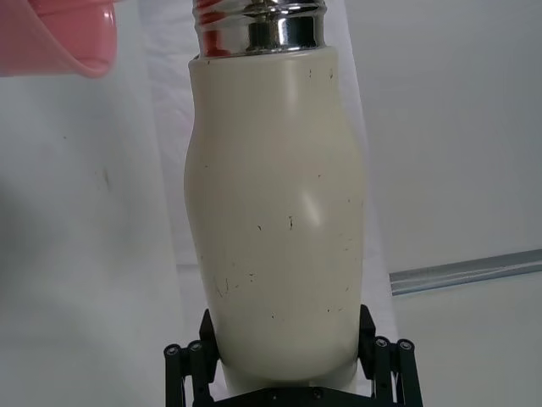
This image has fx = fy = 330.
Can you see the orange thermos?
no
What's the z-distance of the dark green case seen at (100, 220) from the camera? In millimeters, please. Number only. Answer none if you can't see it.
none
how far away is the thermos seen at (276, 213) from the camera in this shot
In millimeters, please. Number only. Answer none if you can't see it.
110
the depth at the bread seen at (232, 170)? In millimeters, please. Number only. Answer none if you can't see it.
none
